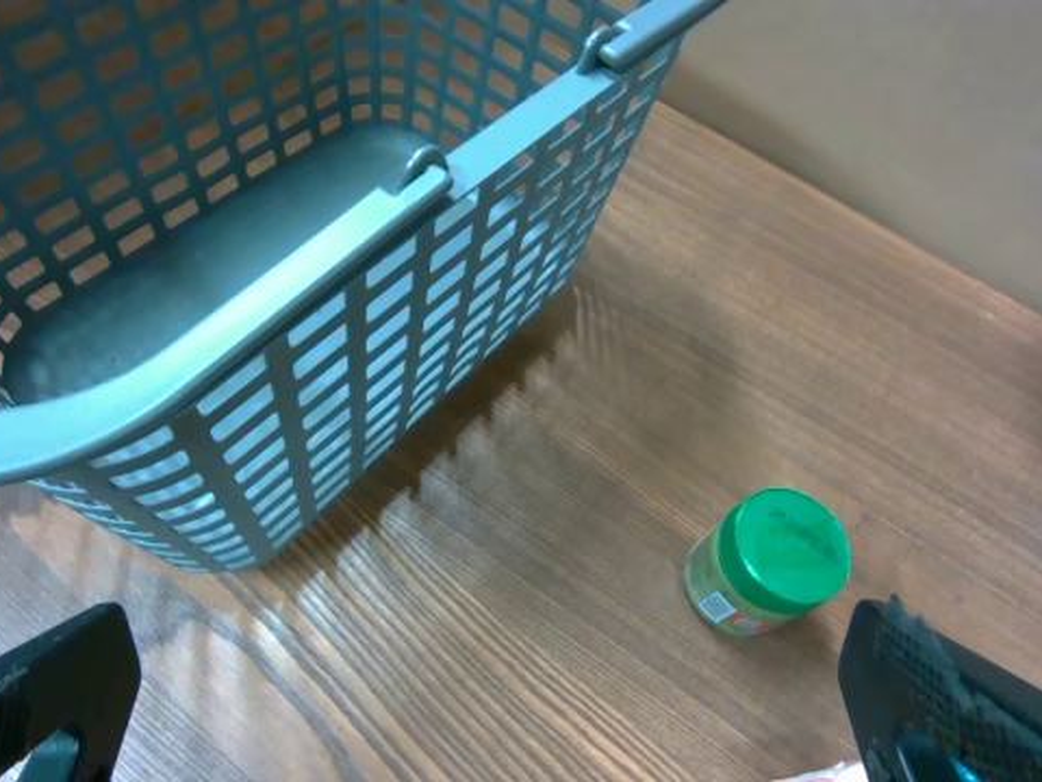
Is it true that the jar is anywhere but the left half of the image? Yes
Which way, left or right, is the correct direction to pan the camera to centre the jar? Right
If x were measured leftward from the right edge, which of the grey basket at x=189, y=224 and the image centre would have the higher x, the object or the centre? The object
